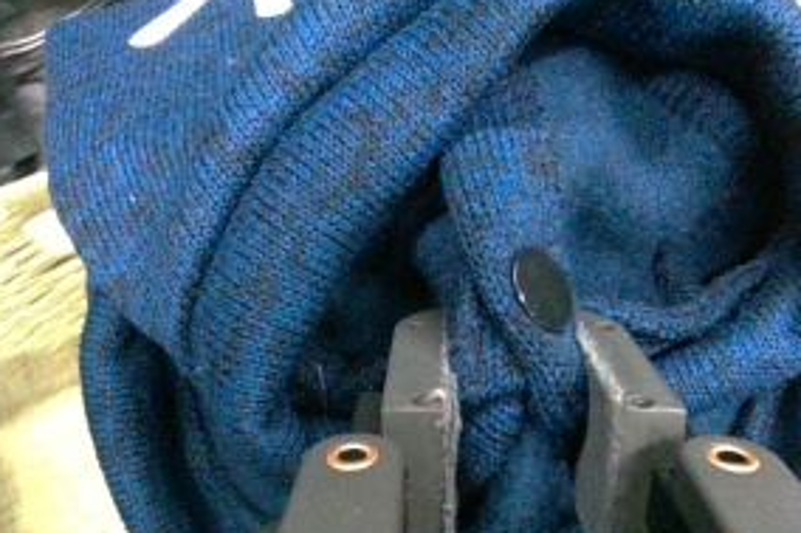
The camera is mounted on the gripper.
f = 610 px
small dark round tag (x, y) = <542, 289>
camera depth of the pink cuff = Can't see any pink cuff.
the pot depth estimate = Not found.
